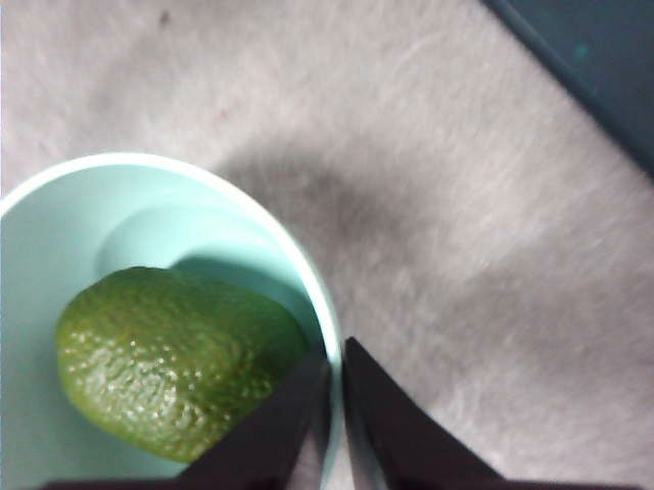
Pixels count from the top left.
(1) Can you see whether pixel (485, 374) or pixel (31, 256) is farther from the camera?
Solution: pixel (485, 374)
(2) Camera-to-pixel (457, 151) range? (in cm)
Solution: 15.8
(3) Is pixel (86, 193) more in the foreground than pixel (308, 157)? Yes or no?
Solution: Yes.
(4) Is the camera more than 8 cm away from pixel (432, 406)? Yes or no?
Solution: Yes.
(5) pixel (632, 247) further than 20 cm from cam
Yes or no?
Solution: No.
